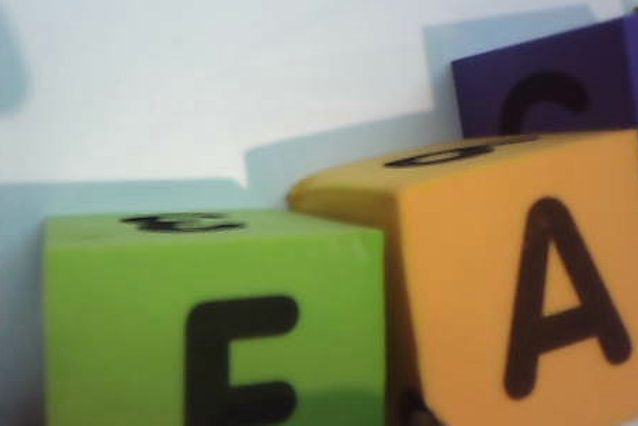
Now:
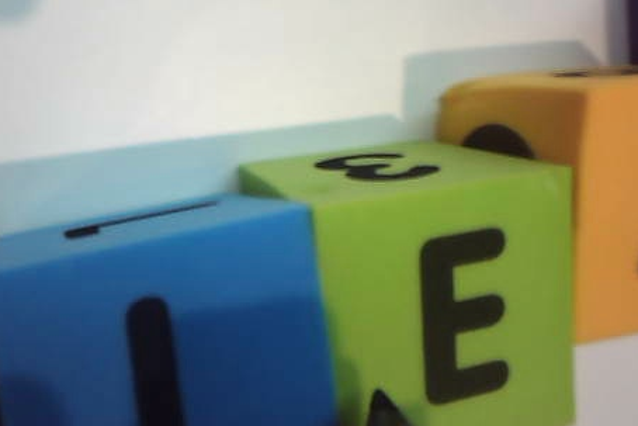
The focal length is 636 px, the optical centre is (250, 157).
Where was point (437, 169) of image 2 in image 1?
[240, 226]
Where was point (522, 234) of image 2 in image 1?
[320, 306]
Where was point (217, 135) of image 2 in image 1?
[18, 179]
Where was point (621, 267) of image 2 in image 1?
[449, 361]
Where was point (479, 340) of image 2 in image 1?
out of view
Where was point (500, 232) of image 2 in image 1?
[293, 302]
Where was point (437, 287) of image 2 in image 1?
[207, 369]
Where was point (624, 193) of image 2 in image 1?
[450, 268]
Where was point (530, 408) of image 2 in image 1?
out of view
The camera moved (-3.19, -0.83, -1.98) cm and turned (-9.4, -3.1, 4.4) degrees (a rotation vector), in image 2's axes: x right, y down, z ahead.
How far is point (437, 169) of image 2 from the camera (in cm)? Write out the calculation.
In image 1: (240, 226)
Lens distortion: small
Corrected for the turn = (240, 226) rotated by (9.4, 3.1, -4.4) degrees = (276, 121)
Shift in x = 276 - 437 = -161 px
Pixels from centre = 276 - 250 = 26 px
Depth = (focal length * move right - pixels from centre * move ahead) / shift = (636 * (-3.19) - 26 * (-1.98)) / (-161) = (-2028.84 - (-51.48)) / (-161) = -1977.36 / (-161) = 12.3 cm
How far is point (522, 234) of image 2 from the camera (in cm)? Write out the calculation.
In image 1: (320, 306)
Lens distortion: small
Corrected for the turn = (320, 306) rotated by (9.4, 3.1, -4.4) degrees = (360, 193)
Shift in x = 360 - 522 = -162 px
Pixels from centre = 360 - 250 = 110 px
Depth = (focal length * move right - pixels from centre * move ahead) / shift = (636 * (-3.19) - 110 * (-1.98)) / (-162) = (-2028.84 - (-217.8)) / (-162) = -1811.04 / (-162) = 11.2 cm
